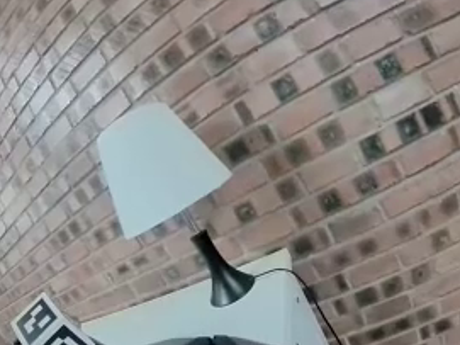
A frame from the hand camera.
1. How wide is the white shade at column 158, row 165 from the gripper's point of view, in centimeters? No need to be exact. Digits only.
16
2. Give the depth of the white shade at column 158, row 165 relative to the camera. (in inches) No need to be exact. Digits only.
14
